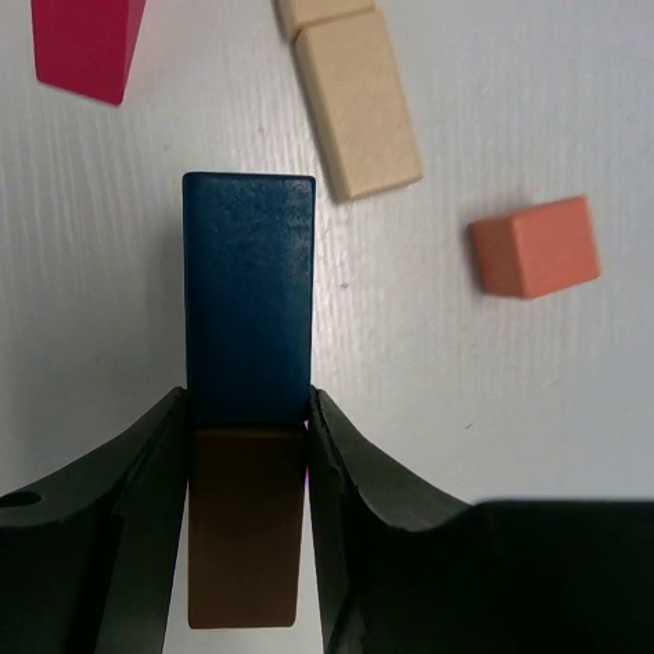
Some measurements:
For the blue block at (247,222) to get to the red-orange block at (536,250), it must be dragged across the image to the right.
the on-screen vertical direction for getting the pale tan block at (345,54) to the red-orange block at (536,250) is down
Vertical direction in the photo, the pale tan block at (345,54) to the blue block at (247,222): down.
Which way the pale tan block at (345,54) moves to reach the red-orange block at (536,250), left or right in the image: right.
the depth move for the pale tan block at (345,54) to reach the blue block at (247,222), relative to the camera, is closer
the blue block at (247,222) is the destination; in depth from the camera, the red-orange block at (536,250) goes closer
